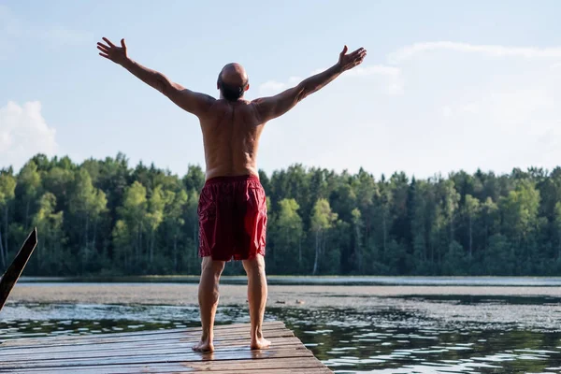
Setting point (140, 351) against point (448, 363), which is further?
point (448, 363)

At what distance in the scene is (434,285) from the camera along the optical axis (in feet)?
234

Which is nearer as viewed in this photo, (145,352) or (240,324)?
(145,352)

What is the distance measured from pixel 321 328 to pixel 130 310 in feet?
38.0

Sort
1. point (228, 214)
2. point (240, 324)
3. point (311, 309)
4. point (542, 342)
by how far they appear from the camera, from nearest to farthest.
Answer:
1. point (228, 214)
2. point (240, 324)
3. point (542, 342)
4. point (311, 309)

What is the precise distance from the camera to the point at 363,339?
2422 cm

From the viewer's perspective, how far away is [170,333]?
27.0ft

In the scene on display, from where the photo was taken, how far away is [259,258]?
21.4ft

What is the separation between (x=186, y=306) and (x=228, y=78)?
34.1 m

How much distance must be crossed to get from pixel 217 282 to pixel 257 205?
2.27ft

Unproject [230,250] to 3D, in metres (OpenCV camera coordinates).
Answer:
(-0.38, 0.48, 6.36)

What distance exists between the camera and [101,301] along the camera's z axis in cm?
4384

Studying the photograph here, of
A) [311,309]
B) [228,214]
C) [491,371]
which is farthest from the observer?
[311,309]

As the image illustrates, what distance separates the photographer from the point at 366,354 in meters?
20.5

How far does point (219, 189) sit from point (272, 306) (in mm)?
33302

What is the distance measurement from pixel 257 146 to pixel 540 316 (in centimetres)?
2871

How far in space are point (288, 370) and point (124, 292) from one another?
52038mm

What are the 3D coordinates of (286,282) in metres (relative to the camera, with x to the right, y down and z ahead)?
(0.56, 8.79, 77.25)

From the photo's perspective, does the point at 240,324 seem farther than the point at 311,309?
No

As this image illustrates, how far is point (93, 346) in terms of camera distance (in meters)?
7.53

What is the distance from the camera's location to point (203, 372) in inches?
225

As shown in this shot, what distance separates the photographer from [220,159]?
6.46m

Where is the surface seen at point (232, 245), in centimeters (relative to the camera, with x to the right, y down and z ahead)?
(-36, 44, 636)
